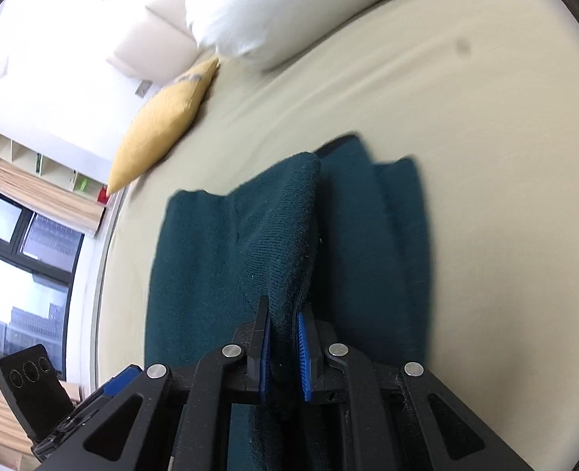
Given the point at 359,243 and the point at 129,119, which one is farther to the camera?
the point at 129,119

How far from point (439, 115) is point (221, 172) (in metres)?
0.319

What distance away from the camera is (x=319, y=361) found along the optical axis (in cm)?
7.9

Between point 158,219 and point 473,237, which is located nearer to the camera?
point 473,237

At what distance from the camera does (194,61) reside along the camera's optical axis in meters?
1.291

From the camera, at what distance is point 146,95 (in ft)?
5.279

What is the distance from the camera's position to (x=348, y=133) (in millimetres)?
231

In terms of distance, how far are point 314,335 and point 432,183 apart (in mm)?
145

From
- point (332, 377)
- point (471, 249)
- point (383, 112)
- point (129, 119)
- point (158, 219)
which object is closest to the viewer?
point (332, 377)

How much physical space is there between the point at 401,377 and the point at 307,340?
3.9 cm

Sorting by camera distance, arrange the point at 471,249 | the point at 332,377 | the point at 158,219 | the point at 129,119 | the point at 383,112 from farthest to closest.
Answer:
the point at 129,119, the point at 158,219, the point at 383,112, the point at 471,249, the point at 332,377

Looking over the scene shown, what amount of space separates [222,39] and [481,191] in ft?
1.121

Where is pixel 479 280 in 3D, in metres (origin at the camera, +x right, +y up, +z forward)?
(0.119, -0.027, 0.119)

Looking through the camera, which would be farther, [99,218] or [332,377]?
[99,218]

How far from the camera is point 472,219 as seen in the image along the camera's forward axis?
0.438ft

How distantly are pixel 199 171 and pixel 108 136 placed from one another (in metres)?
2.151

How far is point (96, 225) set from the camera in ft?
7.195

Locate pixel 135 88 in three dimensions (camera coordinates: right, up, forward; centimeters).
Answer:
(-130.6, 126.6, 151.8)

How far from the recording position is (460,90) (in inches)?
6.24

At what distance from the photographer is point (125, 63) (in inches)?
46.91

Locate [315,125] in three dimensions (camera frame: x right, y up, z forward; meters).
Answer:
(0.031, 0.128, 0.266)

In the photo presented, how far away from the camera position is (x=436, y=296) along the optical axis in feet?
0.440

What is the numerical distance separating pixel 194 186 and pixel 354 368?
42.8 cm
